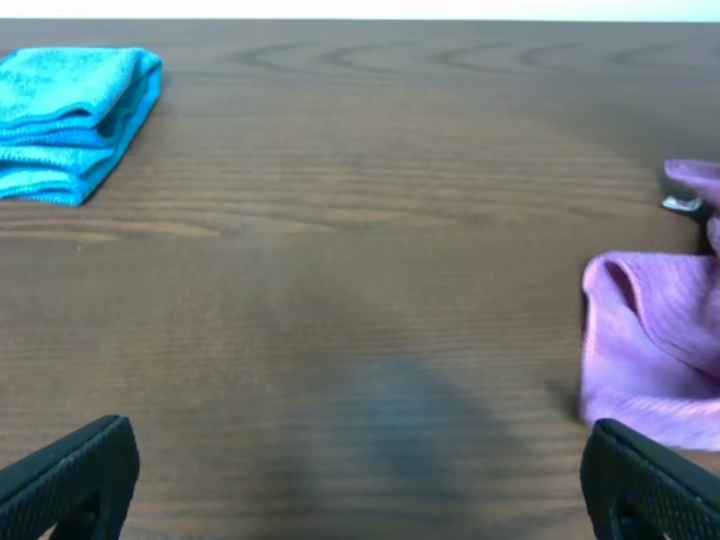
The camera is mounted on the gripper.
From where the picture was taken, pixel (75, 467) is about 0.08 m away.
The picture puts pixel (600, 221) at a depth of 0.34 m.
distance from pixel (600, 221) to pixel (206, 392) is roughly 0.28 m
Along the camera's viewing axis, pixel (87, 93) is 0.33 m out.
From the lens, pixel (101, 219) is about 0.31 m away.
The estimated depth of pixel (101, 398) from the camera is 0.23 m.
The depth of pixel (206, 392) is 0.24 m.
From the lens, pixel (344, 432) is about 0.23 m away.
